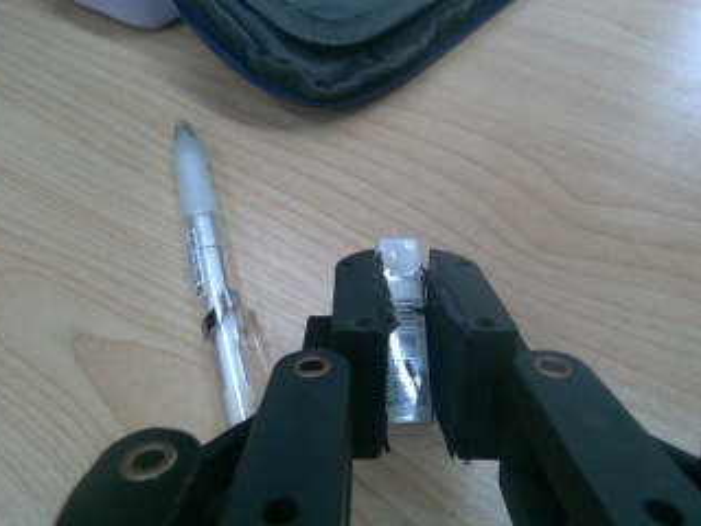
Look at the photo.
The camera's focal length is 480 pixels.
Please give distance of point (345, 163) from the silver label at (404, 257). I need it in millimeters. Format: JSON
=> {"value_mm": 72}
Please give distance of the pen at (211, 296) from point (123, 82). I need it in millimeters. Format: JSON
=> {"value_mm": 133}
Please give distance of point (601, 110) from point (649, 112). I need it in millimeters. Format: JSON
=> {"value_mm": 17}
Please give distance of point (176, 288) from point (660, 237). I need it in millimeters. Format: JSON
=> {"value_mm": 147}
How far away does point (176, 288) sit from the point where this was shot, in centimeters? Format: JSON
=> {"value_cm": 14.5}
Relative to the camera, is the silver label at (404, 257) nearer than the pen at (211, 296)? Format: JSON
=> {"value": true}
